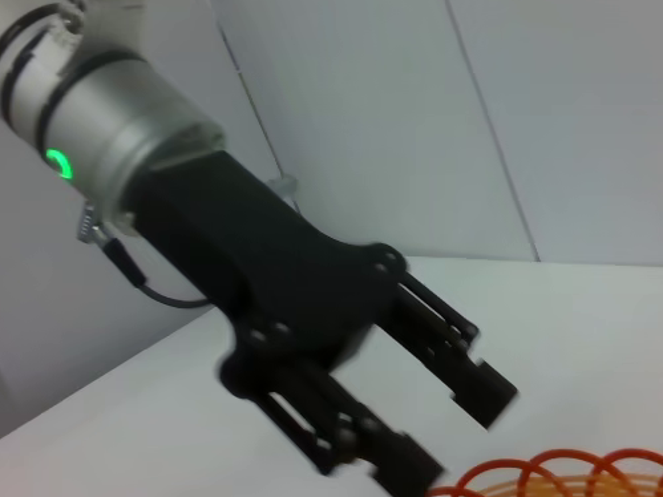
the spot at (x=654, y=60) depth (from camera): 20 in.
the pale wall at (x=583, y=63) distance from lens: 22 in.
measured depth of the spot at (x=460, y=13): 25 in.
closest to lens, the spot at (x=120, y=334) or the spot at (x=121, y=447): The spot at (x=121, y=447).
camera range to the spot at (x=561, y=140): 24 in.
the spot at (x=87, y=460) depth from viewpoint: 28 in.
depth to the spot at (x=613, y=239): 24 in.
spatial distance the pale wall at (x=583, y=63) to the spot at (x=87, y=460): 21 in.
